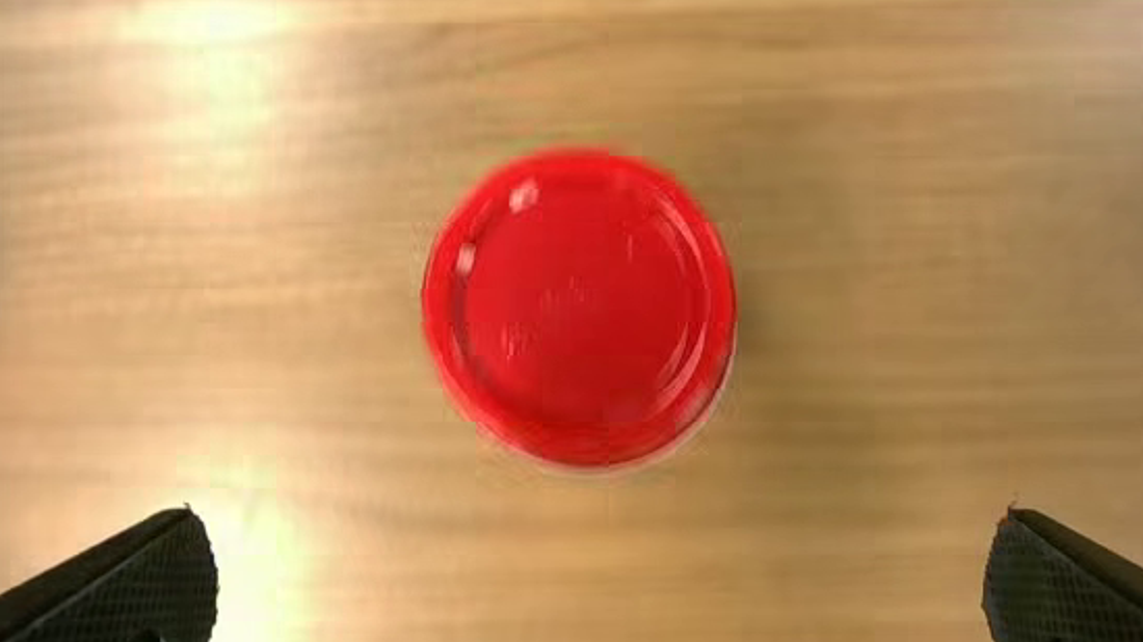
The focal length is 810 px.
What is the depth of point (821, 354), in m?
0.268
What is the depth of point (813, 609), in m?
0.258
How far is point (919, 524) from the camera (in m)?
0.260
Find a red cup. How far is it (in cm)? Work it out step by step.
Position in the image: (578, 281)
Edges: (578, 152), (578, 466)
Span in pixels = 466 - 152 = 314 px
Physical span ~ 6.3 cm
Distance = focal length * physical span / span in pixels = 810 * 6.3 / 314 = 16.3 cm
